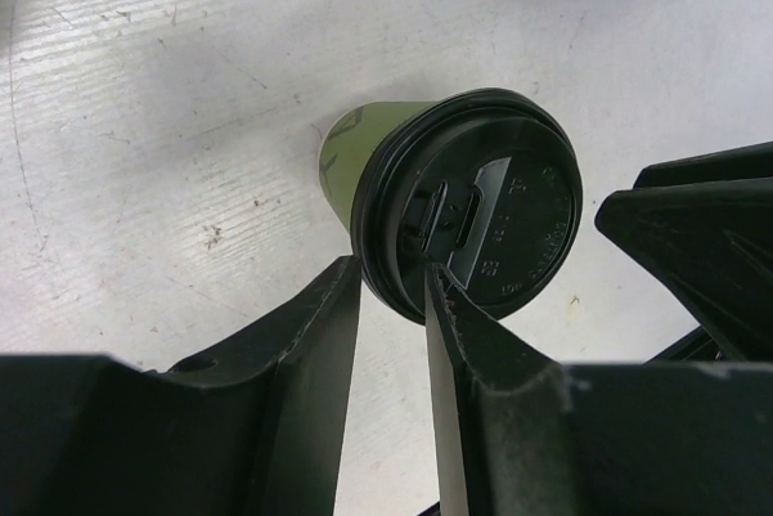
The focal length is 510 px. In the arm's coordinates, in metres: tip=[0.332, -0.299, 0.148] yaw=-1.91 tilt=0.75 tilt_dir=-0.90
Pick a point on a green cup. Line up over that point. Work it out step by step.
Green cup: at (346, 151)
Where the gripper would land: (371, 255)
Gap right in the picture ≈ 0.014 m (measured in the arm's xy plane; from this camera angle, the point appears left of the landing spot)
Gap up in the picture ≈ 0.024 m
Picture right, in the arm's axes = (cos(yaw), sin(yaw)) = (cos(-1.91), sin(-1.91)) = (-0.333, -0.943)
Picture up, in the arm's axes = (-sin(yaw), cos(yaw)) = (0.943, -0.333)
Move = gap right × picture right + gap up × picture up = 0.014 × (-0.333, -0.943) + 0.024 × (0.943, -0.333) = (0.018, -0.021) m
Goal = tip + move = (0.332, -0.299) + (0.018, -0.021) = (0.350, -0.320) m
Length of the move = √(0.018² + (-0.021)²) = 0.028 m
Lined up before moving (within 0.02 m)? 0.028 ≥ 0.02, so no
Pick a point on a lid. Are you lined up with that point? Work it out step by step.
Lid: at (494, 207)
Where the gripper would land: (371, 255)
Gap right in the picture ≈ 0.043 m
Gap up in the picture ≈ 0.012 m
Picture right, in the arm's axes = (cos(yaw), sin(yaw)) = (cos(-1.91), sin(-1.91)) = (-0.333, -0.943)
Picture up, in the arm's axes = (-sin(yaw), cos(yaw)) = (0.943, -0.333)
Move = gap right × picture right + gap up × picture up = 0.043 × (-0.333, -0.943) + 0.012 × (0.943, -0.333) = (-0.003, -0.045) m
Goal = tip + move = (0.332, -0.299) + (-0.003, -0.045) = (0.329, -0.344) m
Length of the move = √((-0.003)² + (-0.045)²) = 0.045 m
Lined up (within 0.02 m)? 0.045 ≥ 0.02, so no
